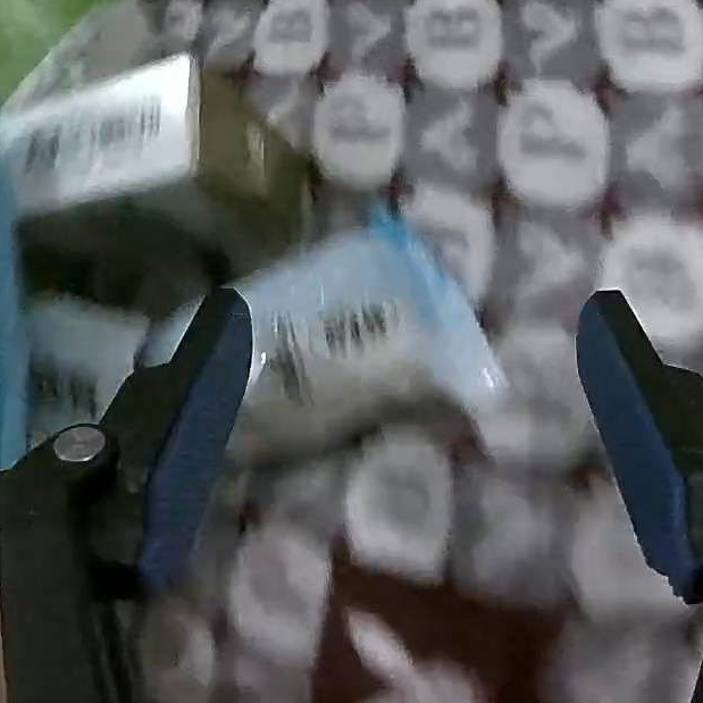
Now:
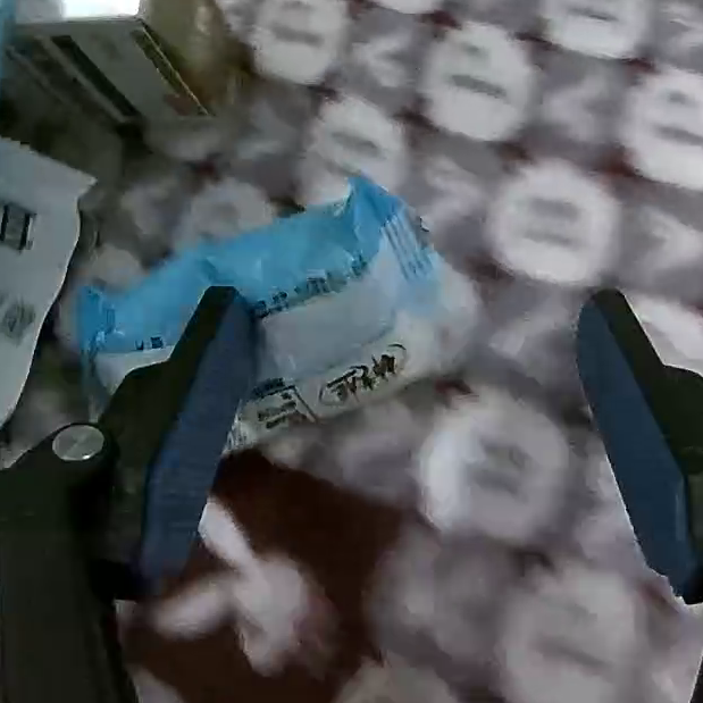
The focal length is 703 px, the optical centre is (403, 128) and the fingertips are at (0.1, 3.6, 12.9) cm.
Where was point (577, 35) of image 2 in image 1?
[642, 70]
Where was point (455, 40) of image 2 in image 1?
[520, 103]
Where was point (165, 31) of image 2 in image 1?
[220, 165]
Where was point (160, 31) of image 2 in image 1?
[216, 167]
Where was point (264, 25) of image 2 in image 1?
[321, 129]
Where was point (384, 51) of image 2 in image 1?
[450, 132]
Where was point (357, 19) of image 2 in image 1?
[415, 103]
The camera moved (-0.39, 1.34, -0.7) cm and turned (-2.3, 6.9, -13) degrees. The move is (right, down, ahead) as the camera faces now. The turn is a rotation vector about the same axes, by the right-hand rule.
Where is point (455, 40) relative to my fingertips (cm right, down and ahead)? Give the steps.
In image 1: (520, 103)
Lens distortion: small
Corrected for the turn = (520, 103) rotated by (2.3, -6.9, 13) degrees = (441, 93)
Disparity in y = 93 - 40 = 53 px
Pixels from centre = 93 - 128 = -35 px
Depth = (focal length * move down - pixels from centre * move ahead) / disparity = (703 * 1.34 - (-35) * (-0.7)) / 53 = (942.02 - 24.5) / 53 = 917.52 / 53 = 17.3 cm
Right of the camera = (x - centre x) * depth / focal length = (455 - 403) * 17.3 / 703 = 1.3 cm
Down from the camera = (y - centre y) * depth / focal length = (40 - 128) * 17.3 / 703 = -2.2 cm
Offset = (right, down, depth) - fingertips = (1.3, -2.2, 17.3) - (0.1, 3.6, 12.9) = (1.2, -5.8, 4.4) cm
Between the fingers? no
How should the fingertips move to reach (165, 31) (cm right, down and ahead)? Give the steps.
In image 1: (220, 165)
Lens distortion: too large to triangulate
Depth by eye: about 13.9 cm
Right of the camera: about -5.0 cm
Down from the camera: about -2.0 cm
Offset = (right, down, depth) - fingertips = (-5.0, -2.0, 13.9) - (0.1, 3.6, 12.9) = (-5.1, -5.6, 1.0) cm
Between the fingers? no
